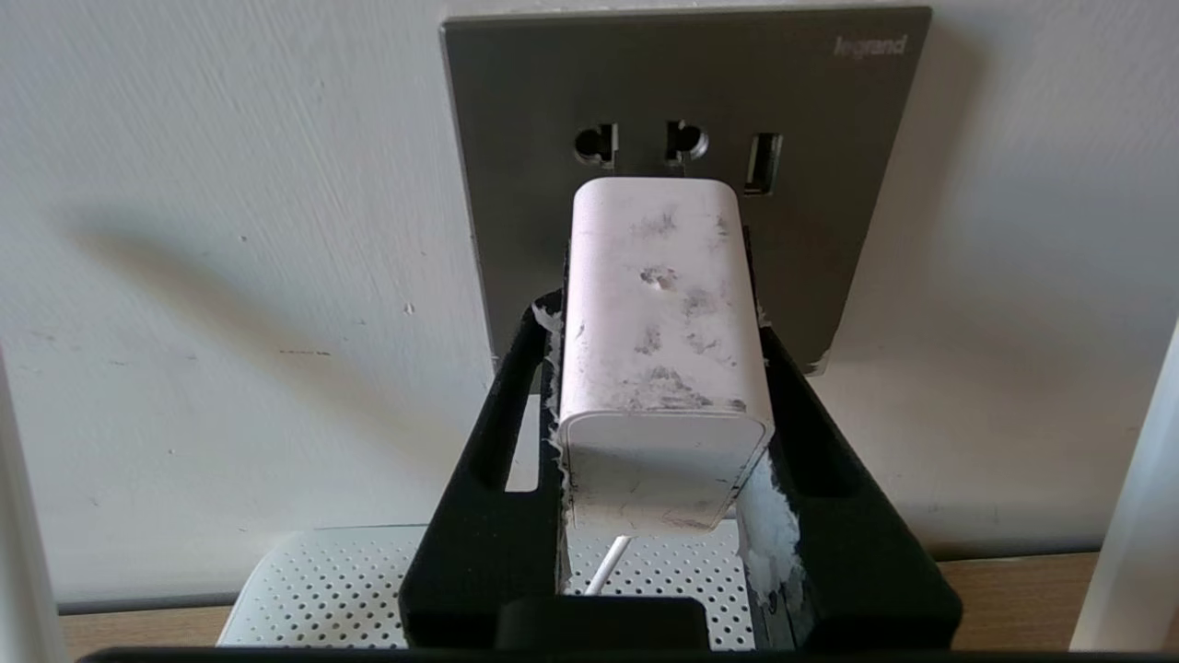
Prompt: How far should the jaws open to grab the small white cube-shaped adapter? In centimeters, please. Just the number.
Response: 2.9

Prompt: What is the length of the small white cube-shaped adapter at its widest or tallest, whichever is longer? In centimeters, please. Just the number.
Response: 6.3

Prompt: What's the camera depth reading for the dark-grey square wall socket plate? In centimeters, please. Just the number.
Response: 10.9

